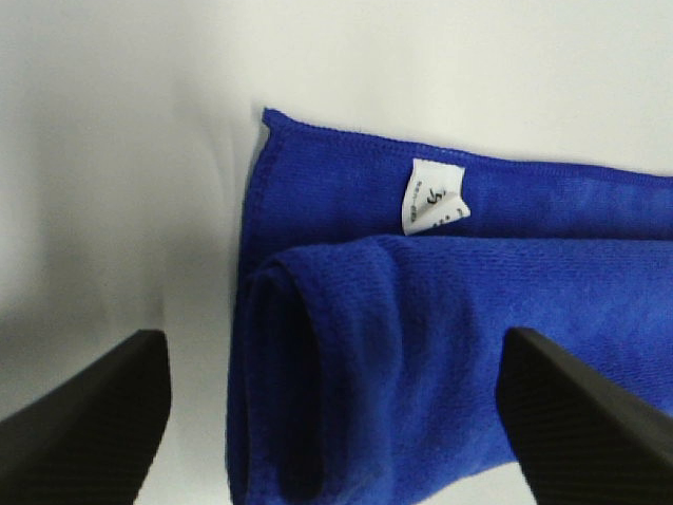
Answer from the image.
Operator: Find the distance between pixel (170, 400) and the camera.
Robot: 12 centimetres.
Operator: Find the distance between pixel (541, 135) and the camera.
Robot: 22 centimetres.
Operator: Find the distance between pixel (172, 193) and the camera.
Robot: 15 centimetres.
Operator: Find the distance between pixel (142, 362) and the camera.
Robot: 10 centimetres.
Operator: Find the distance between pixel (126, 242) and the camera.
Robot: 14 centimetres.
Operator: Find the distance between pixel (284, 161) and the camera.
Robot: 16 centimetres.
